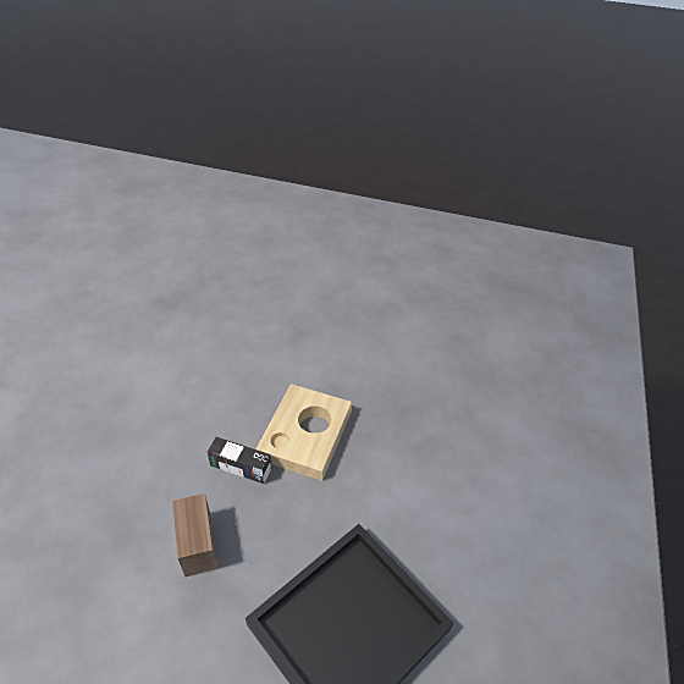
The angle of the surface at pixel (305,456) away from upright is 90 deg.
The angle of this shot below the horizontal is 46 deg.
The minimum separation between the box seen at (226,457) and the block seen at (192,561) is 4 cm.
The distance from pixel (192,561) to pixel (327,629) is 11 cm.
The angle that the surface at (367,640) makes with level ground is 0 deg.
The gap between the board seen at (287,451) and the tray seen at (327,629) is 6 cm.
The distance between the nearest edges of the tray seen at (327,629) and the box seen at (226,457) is 9 cm.
